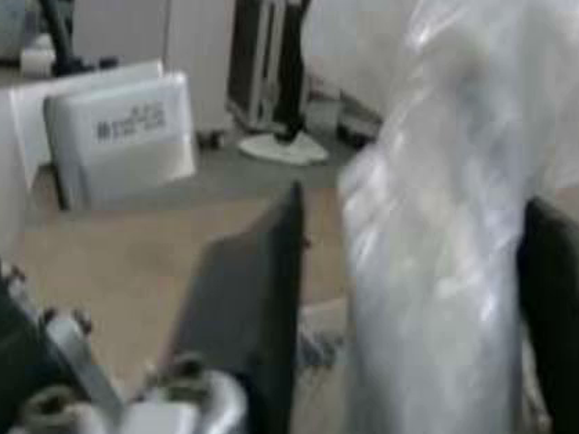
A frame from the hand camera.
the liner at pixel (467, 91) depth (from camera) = 11 cm.
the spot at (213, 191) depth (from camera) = 195 cm.
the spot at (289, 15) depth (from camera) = 260 cm.
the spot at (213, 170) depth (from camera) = 216 cm.
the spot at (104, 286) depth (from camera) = 132 cm.
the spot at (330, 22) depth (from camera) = 14 cm.
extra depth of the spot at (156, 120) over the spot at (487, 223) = 9 cm.
